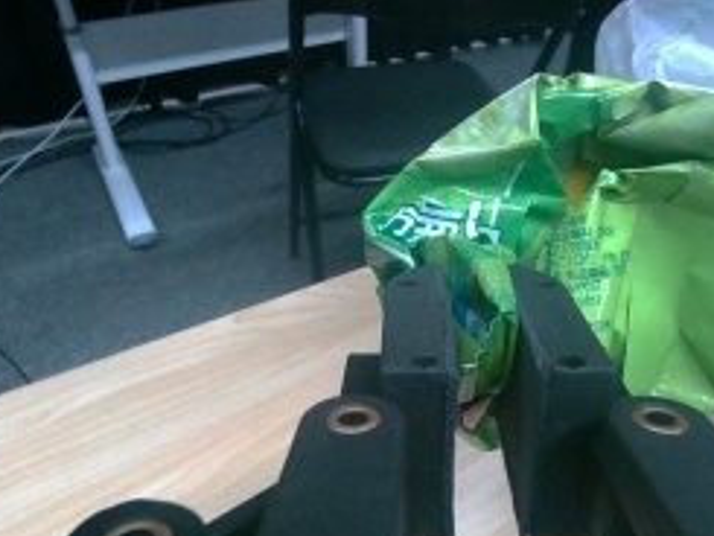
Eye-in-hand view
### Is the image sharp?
No, it looks rather soft and slightly blurry.

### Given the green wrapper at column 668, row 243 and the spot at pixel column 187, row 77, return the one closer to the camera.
the green wrapper at column 668, row 243

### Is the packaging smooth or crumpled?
It is crumpled, with many creases.

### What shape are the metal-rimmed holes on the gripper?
Round

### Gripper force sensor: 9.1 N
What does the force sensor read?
9.1 N

